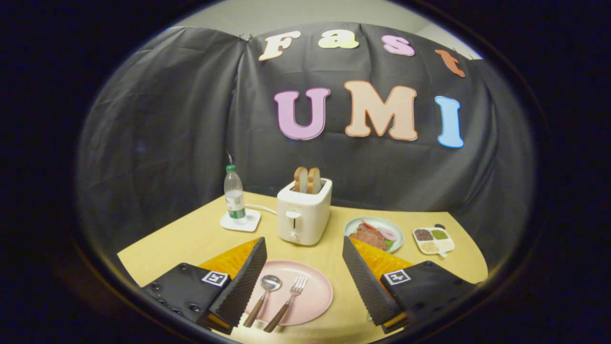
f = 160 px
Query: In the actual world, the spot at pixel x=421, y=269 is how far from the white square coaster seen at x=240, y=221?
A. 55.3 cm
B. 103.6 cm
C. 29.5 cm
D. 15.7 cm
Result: A
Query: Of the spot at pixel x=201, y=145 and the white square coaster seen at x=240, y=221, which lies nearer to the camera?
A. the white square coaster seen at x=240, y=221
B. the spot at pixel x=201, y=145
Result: A
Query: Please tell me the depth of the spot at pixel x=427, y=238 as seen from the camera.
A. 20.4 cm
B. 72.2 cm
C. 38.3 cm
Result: C
